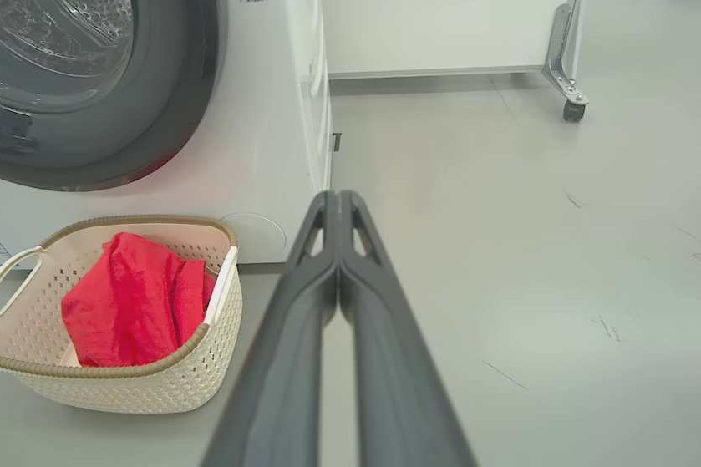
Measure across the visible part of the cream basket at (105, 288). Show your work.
True size ≈ 26.7 cm
Opposite edges: (105, 217), (105, 411)
Size in the image = 411 − 217 = 194 px
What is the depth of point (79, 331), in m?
0.483
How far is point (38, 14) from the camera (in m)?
0.479
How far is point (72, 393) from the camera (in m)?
0.480
